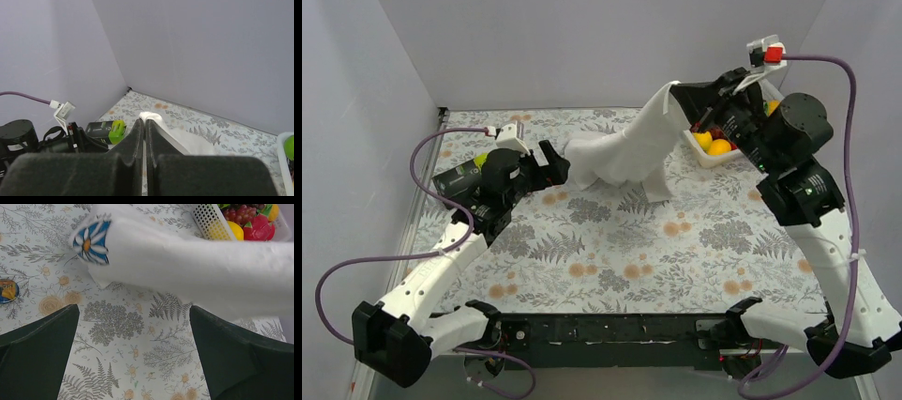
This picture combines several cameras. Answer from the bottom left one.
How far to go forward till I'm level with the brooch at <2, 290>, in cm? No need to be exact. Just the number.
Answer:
11
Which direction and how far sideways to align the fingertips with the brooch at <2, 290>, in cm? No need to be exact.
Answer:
22 left
